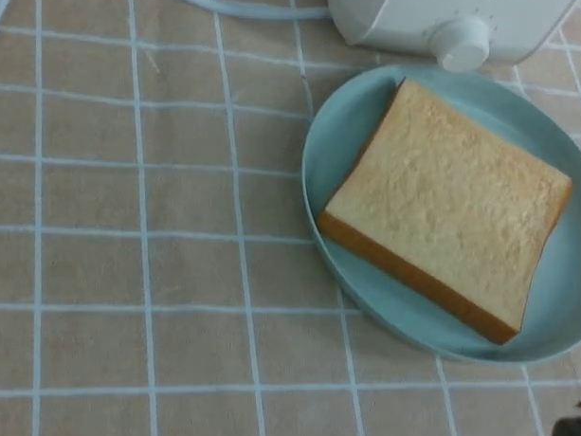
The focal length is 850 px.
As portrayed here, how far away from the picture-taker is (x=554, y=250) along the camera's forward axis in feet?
1.514

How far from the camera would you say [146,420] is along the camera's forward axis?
0.359 m

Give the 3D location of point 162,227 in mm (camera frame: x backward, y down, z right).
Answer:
(-410, 5, -61)

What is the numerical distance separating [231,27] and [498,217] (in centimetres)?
18.2

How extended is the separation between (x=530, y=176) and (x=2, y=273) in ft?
0.880

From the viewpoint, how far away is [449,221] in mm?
421

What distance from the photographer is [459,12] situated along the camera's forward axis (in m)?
0.459

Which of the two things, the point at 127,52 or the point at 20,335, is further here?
the point at 127,52

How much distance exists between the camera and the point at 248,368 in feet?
1.275

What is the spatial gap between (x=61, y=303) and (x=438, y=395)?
18.7cm

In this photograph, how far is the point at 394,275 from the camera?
420mm

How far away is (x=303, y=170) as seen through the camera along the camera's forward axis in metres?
0.427

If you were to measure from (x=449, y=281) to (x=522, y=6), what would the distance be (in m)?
0.160

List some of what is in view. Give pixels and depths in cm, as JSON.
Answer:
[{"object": "plate", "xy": [577, 290], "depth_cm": 45.3}]

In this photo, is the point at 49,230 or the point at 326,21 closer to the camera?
the point at 49,230

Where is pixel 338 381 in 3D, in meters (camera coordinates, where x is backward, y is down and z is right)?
(-0.402, 0.078, 0.023)

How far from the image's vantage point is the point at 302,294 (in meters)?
0.416
